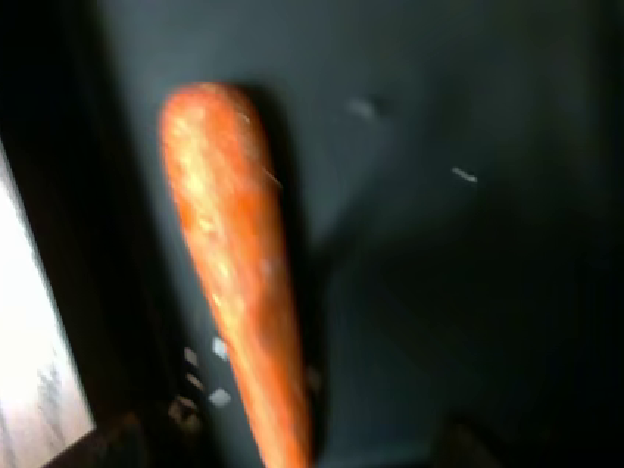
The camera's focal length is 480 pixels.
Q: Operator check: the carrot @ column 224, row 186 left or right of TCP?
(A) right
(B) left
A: B
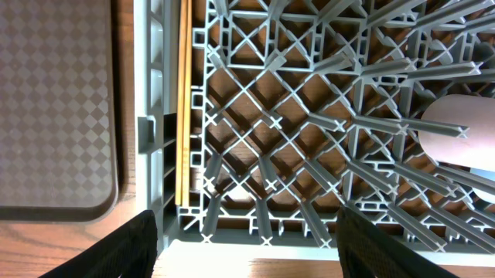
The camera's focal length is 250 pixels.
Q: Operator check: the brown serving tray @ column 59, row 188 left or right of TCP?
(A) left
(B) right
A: A
